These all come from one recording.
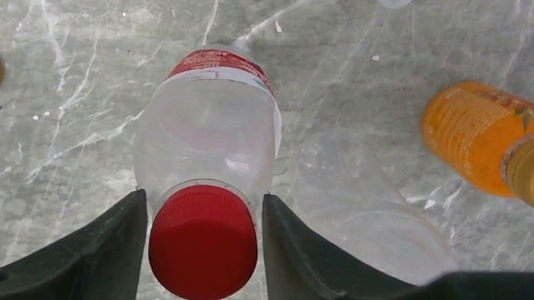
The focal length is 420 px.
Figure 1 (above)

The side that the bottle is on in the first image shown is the right.
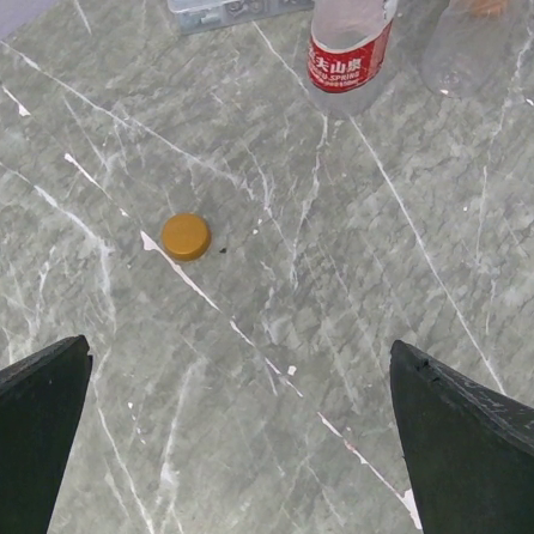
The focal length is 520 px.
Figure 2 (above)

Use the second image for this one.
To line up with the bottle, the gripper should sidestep right.
